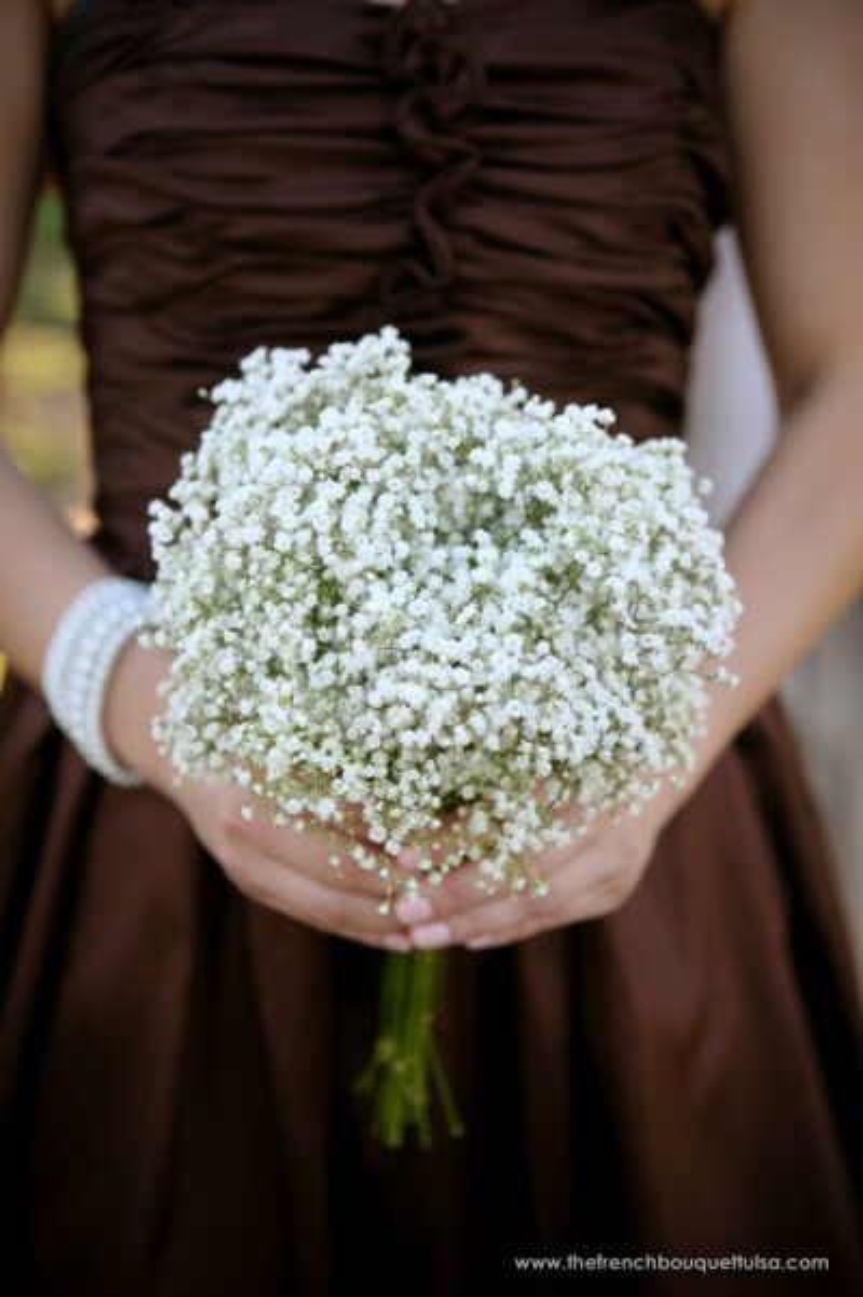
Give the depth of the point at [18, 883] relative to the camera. Approximately 88 cm.
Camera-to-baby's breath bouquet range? Approximately 65 cm.
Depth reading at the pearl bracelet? Approximately 80 cm.
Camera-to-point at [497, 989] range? Approximately 88 cm.
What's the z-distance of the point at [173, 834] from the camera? Approximately 86 cm.
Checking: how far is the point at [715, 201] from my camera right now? Approximately 91 cm.
